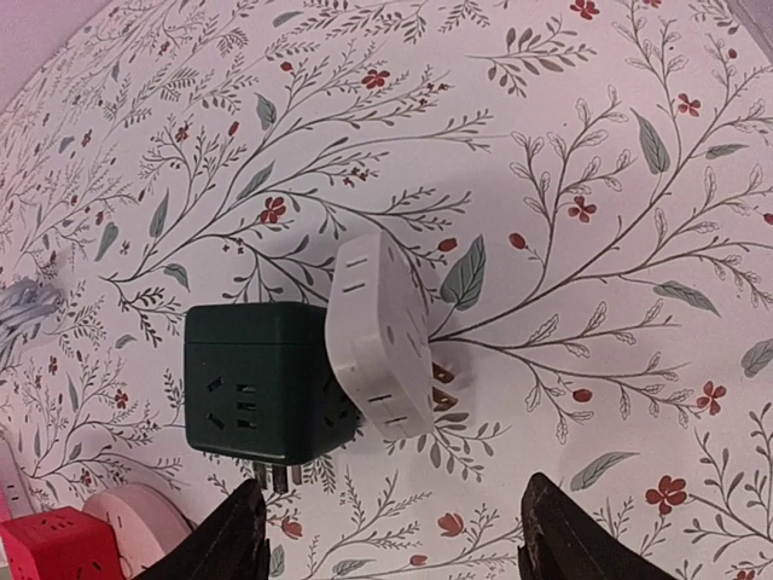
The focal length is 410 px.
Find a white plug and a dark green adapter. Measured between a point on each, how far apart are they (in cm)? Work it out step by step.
White plug: pixel (377, 335), depth ≈ 11.0 cm
Dark green adapter: pixel (267, 401), depth ≈ 13.1 cm
Gap in the image plane ≈ 4.6 cm
Depth gap = 13.1 − 11.0 = 2.1 cm
Straight-line distance = √(gap in the image plane² + depth gap²) = √(4.6² + 2.1²) = 5.1 cm
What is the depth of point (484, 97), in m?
0.185
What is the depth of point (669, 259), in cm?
15.1
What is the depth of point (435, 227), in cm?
18.3
